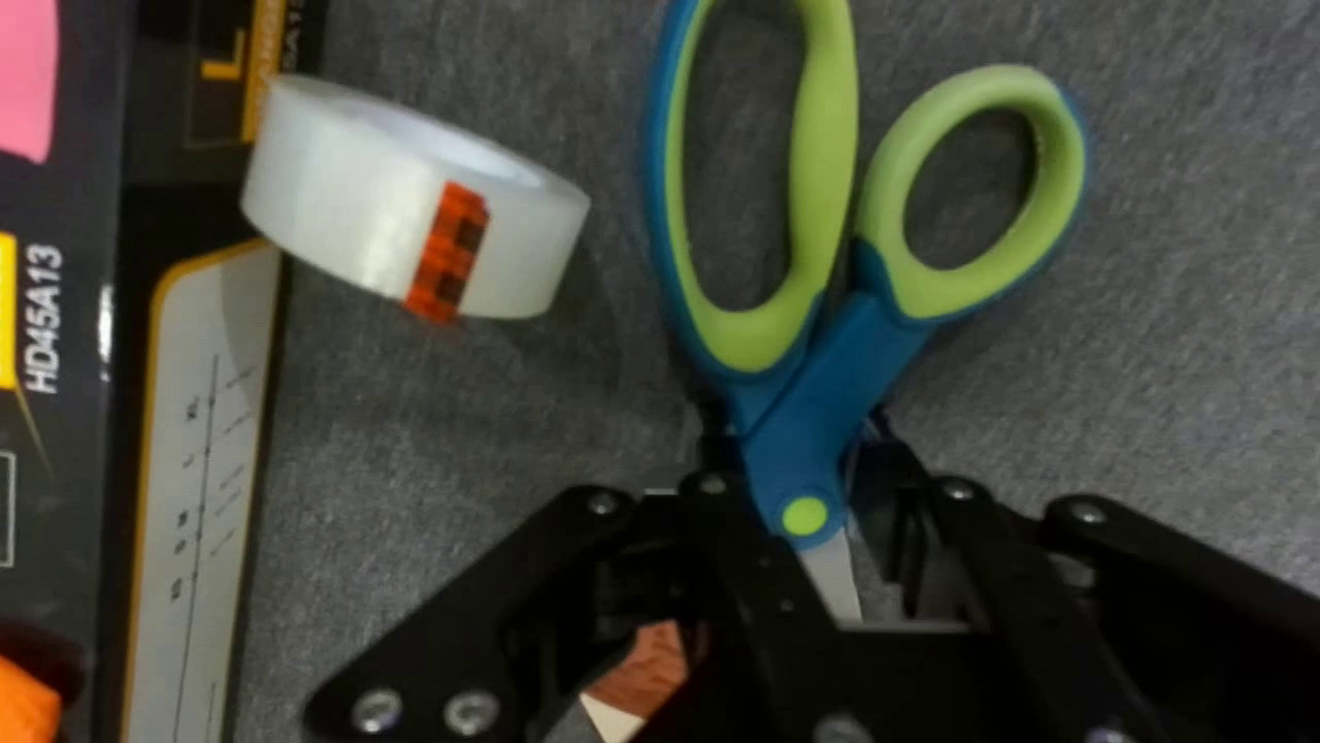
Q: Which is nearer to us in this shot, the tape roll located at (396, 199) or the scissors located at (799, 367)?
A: I'd say the tape roll.
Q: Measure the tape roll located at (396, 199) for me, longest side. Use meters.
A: I make the tape roll located at (396, 199) about 0.052 meters.
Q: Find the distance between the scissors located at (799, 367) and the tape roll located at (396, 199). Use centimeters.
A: It's about 8.6 centimeters.
